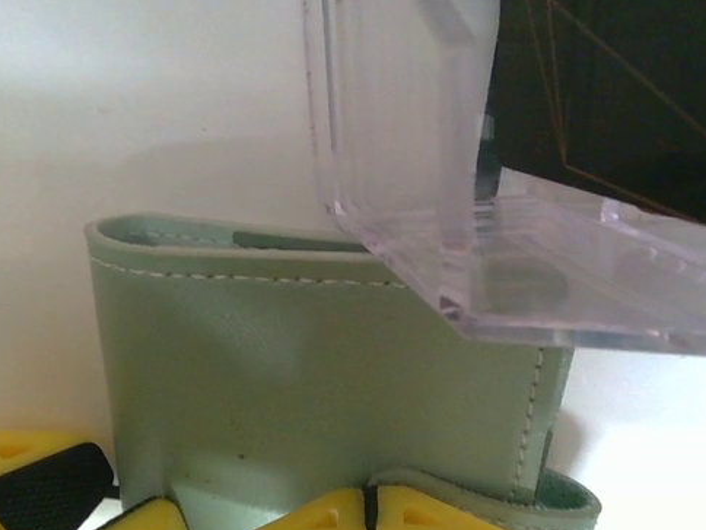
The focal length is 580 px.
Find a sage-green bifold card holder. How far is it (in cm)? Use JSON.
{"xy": [280, 374], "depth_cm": 8.3}
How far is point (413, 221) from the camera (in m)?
0.089
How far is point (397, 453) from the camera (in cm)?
8.6
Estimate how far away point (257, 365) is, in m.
0.083
